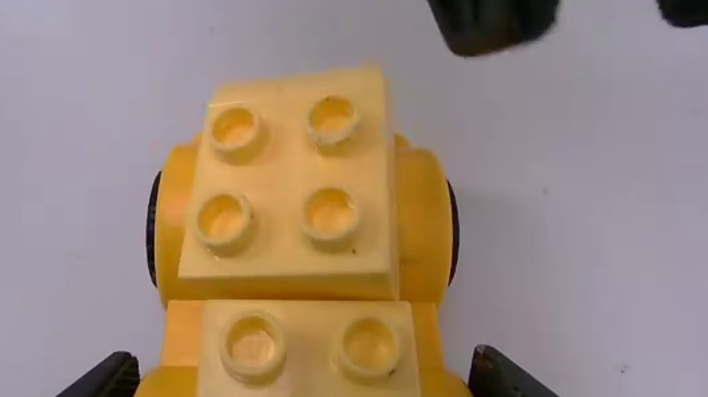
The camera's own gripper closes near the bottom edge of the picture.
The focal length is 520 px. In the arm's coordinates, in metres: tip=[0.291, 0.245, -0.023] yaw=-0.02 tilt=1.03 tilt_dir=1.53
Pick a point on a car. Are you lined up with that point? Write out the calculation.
Car: at (295, 264)
Where the gripper would land, going straight down: (302, 379)
Offset right in the picture ~ -0.001 m
Offset up in the picture ~ 0.010 m
Picture right, in the arm's axes = (cos(yaw), sin(yaw)) = (cos(-0.02), sin(-0.02)) = (1.000, -0.020)
Picture up, in the arm's axes = (-sin(yaw), cos(yaw)) = (0.020, 1.000)
Move = offset right * picture right + offset up * picture up = -0.001 * (1.000, -0.020) + 0.010 * (0.020, 1.000) = (-0.001, 0.010) m
Target = tip + move = (0.291, 0.245) + (-0.001, 0.010) = (0.290, 0.255) m
Distance to move = sqrt((-0.001)**2 + 0.010**2) = 0.010 m
Lined up (within 0.02 m)? 0.010 < 0.02, so yes
